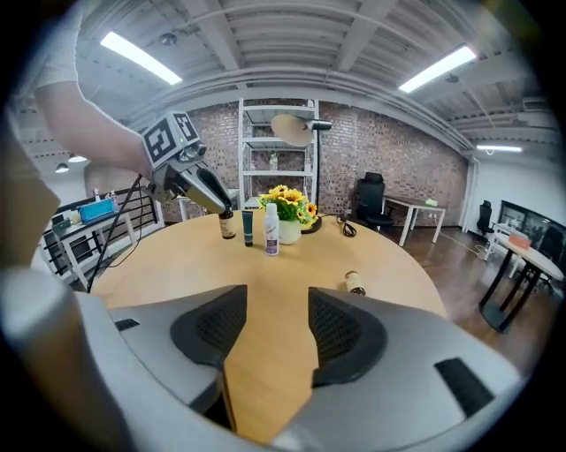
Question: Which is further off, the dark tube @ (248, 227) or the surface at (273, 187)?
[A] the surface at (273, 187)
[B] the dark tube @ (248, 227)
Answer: A

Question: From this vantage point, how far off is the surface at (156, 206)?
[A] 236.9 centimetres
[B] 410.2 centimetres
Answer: A

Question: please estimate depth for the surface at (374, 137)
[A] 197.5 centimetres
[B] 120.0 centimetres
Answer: A

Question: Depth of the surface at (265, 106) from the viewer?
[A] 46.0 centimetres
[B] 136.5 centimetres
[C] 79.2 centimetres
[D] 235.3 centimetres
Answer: B

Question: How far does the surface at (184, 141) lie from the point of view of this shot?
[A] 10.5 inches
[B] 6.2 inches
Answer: B

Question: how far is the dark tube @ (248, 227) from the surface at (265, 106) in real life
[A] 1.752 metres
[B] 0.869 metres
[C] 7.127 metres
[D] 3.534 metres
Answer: A

